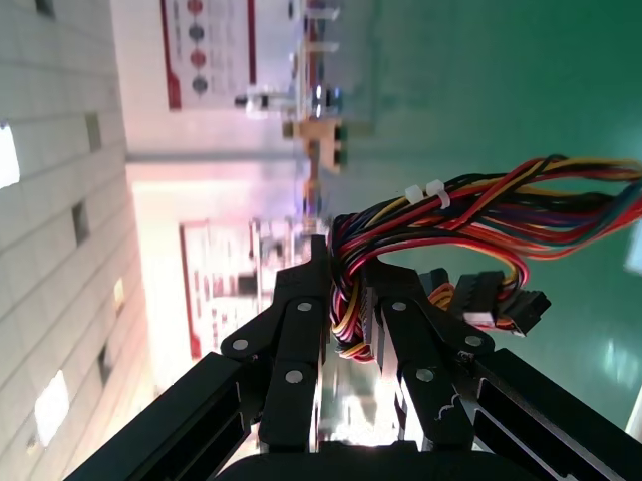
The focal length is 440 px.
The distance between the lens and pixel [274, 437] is 8.1 cm.
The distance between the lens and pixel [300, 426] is 8.3 cm.
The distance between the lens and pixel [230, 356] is 10.5 cm.
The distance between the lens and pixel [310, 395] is 9.1 cm.
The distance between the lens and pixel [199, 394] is 9.2 cm.
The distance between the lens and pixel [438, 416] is 8.7 cm.
